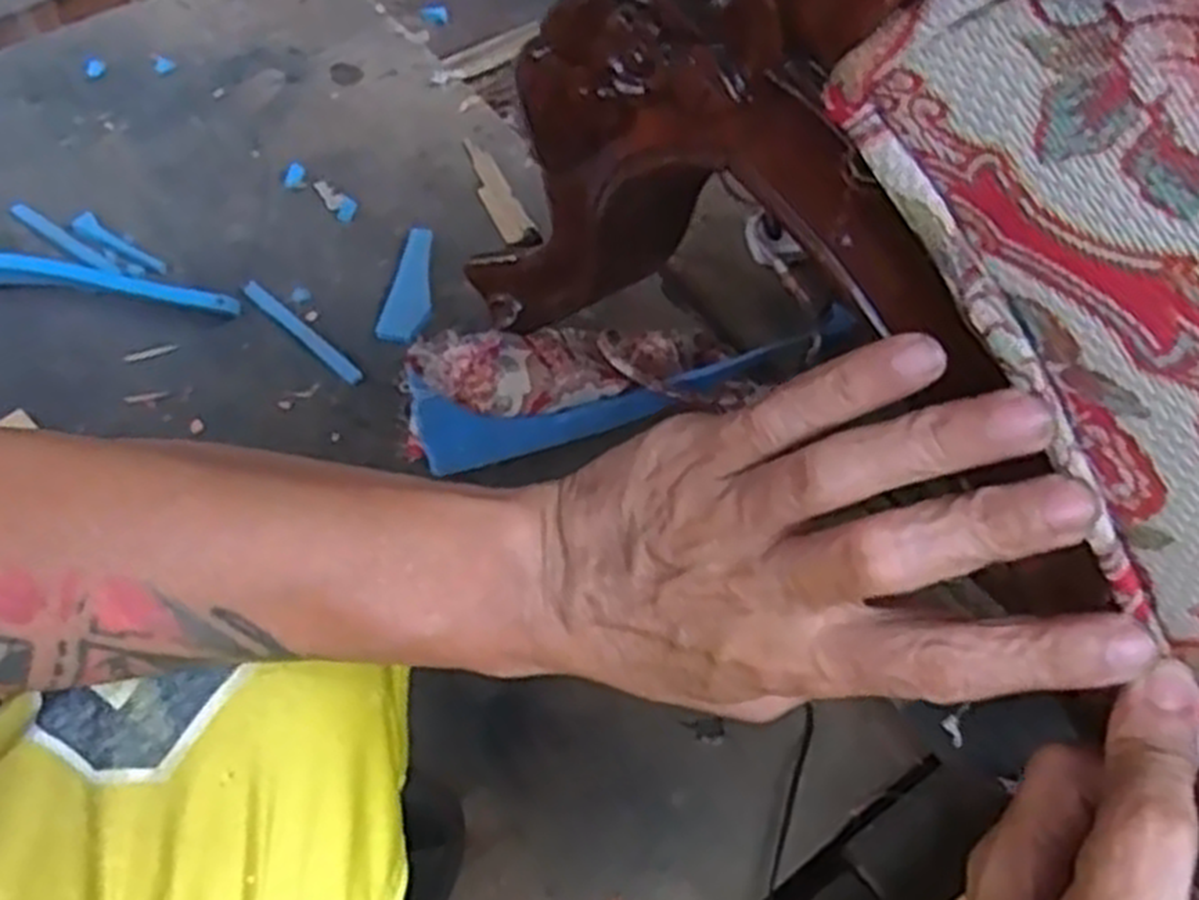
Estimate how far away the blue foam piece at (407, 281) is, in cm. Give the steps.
Edges: (431, 230), (391, 342)
Real size ≈ 11.3 cm
Size in the image = √((431 − 391)² + (342 − 230)²) = 119 px
Focal length ≈ 1030 px
Depth = focal length × real size / size in the image = 1030 × 11.3 / 119 = 97.8 cm
